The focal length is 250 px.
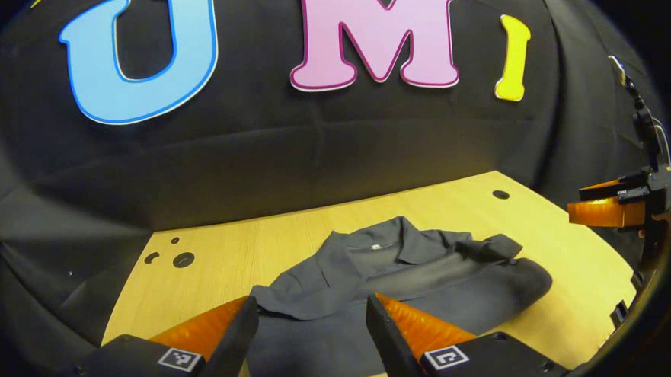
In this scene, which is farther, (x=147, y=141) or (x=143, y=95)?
(x=147, y=141)

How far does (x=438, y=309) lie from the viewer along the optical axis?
0.982 feet

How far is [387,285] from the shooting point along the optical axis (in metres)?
0.36

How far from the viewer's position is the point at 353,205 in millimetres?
598

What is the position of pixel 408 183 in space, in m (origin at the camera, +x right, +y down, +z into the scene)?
(0.190, -0.016, 0.611)

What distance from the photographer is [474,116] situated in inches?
20.63

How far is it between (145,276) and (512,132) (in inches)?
42.84

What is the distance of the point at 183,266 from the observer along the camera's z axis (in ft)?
1.35

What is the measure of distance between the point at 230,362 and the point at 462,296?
14.14 inches

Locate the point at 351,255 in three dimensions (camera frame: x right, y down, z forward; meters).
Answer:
(0.031, 0.138, 0.428)

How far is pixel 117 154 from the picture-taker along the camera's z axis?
324mm

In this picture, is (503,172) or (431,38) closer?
(431,38)

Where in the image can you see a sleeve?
(493, 247)

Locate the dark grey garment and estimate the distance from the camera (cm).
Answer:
[401, 292], 33.8 cm

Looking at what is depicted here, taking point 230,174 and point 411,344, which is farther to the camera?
point 230,174

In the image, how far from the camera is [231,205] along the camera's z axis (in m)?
0.51

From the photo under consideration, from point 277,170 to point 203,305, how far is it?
0.33 metres

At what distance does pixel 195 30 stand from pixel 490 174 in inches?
35.83

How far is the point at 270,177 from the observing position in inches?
19.16
